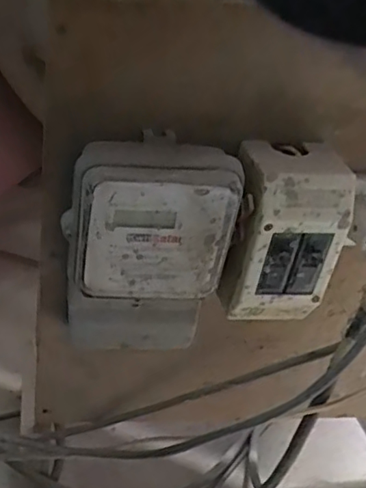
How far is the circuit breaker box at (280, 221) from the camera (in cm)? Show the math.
Edges: (305, 143), (279, 319)
Real span ≈ 14.0 cm
Apparent span = sqrt((305 - 279)^2 + (319 - 143)^2) = 178 px
Focal length ≈ 540 px
Depth = focal length * real span / apparent span = 540 * 14.0 / 178 = 42.5 cm
